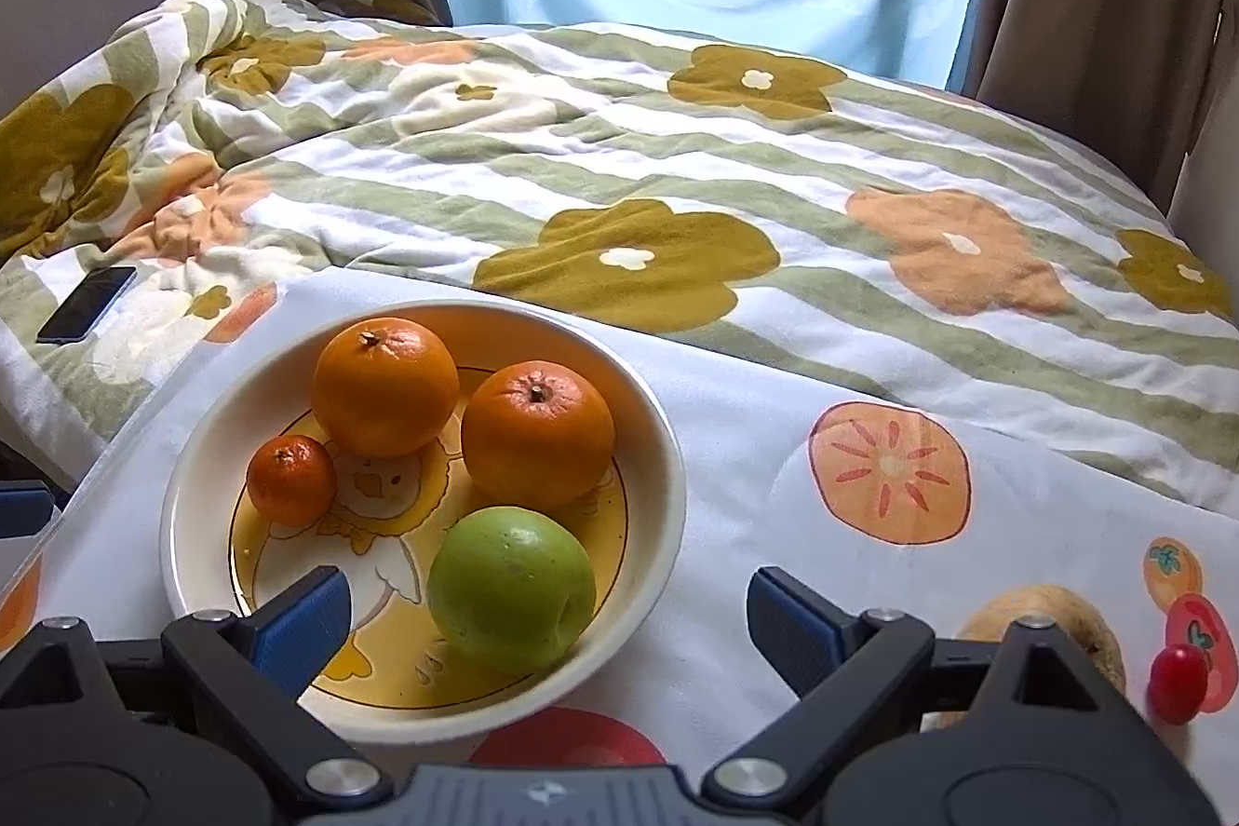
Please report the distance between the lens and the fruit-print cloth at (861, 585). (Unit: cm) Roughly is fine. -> Around 25 centimeters.
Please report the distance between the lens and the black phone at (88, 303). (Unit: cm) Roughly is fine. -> Around 69 centimeters.
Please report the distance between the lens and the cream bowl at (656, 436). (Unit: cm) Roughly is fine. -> Around 26 centimeters.
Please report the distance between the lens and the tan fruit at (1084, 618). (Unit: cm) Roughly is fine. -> Around 17 centimeters.
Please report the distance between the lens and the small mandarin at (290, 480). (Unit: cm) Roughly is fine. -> Around 25 centimeters.
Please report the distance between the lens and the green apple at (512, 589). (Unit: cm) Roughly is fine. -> Around 20 centimeters.
